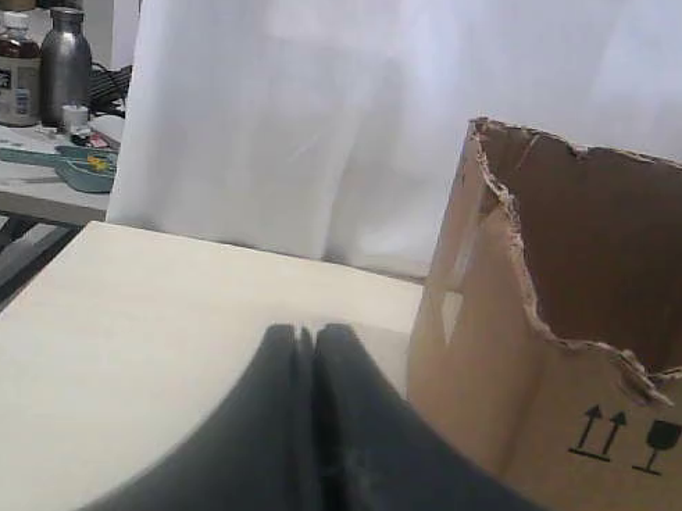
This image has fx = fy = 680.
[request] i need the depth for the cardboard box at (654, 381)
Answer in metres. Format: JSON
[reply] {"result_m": 0.225}
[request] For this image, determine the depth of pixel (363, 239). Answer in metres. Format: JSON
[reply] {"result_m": 0.722}
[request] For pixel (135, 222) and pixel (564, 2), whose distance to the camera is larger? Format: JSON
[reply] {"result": "pixel (135, 222)"}
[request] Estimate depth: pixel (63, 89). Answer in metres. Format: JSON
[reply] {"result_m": 1.005}
